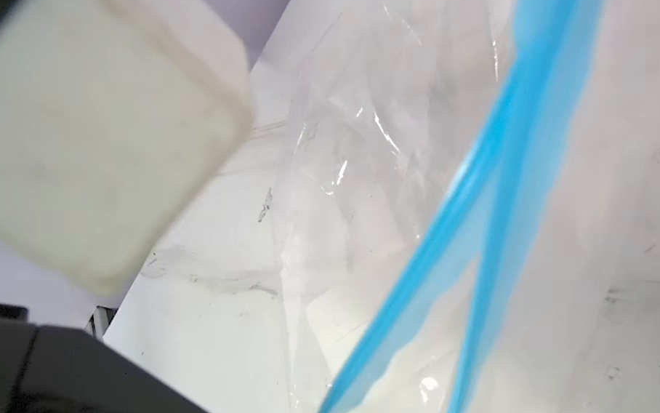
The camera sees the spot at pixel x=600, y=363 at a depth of 16.9 cm.
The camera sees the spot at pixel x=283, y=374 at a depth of 31.2 cm.
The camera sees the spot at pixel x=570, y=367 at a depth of 17.6 cm.
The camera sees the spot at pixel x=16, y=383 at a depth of 9.3 cm.
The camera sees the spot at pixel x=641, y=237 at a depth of 17.6 cm.
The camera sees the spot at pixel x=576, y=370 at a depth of 17.4 cm.
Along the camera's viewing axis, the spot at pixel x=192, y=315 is 43.8 cm out.
